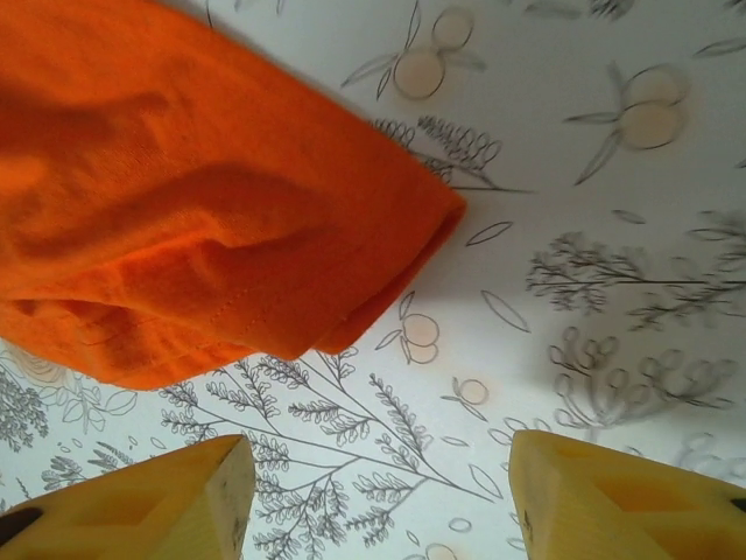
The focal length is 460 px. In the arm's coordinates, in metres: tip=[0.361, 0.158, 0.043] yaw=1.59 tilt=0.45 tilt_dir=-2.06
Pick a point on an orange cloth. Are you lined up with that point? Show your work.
Orange cloth: pixel (203, 215)
Spot straight below the gripper: (423, 392)
Error right in the image ≈ -0.055 m
Error up in the image ≈ 0.046 m
Image right, in the arm's axes = (cos(yaw), sin(yaw)) = (cos(1.59), sin(1.59)) = (-0.019, 1.000)
Image up, in the arm's axes = (-sin(yaw), cos(yaw)) = (-1.000, -0.019)
Move = error right × image right + error up × image up = -0.055 × (-0.019, 1.000) + 0.046 × (-1.000, -0.019) = (-0.045, -0.056) m
Target = tip + move = (0.361, 0.158) + (-0.045, -0.056) = (0.316, 0.102) m
Length of the move = √((-0.045)² + (-0.056)²) = 0.072 m
Lined up (within 0.02 m)? 0.072 ≥ 0.02, so no
